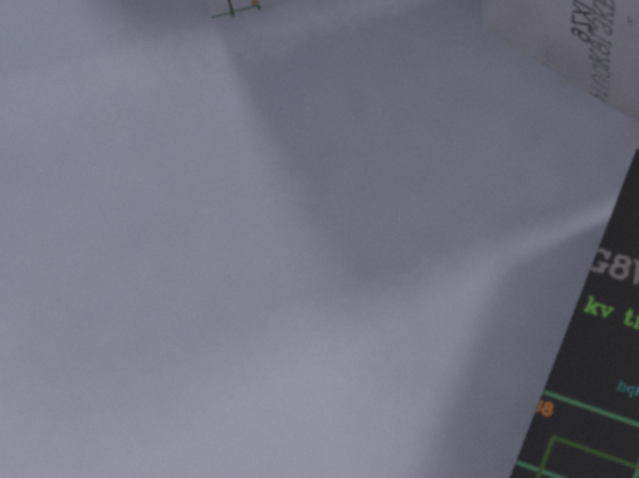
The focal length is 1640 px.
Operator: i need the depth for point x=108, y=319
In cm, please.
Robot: 54.2
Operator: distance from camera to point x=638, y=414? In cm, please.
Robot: 46.4
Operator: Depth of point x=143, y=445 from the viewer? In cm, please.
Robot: 52.1
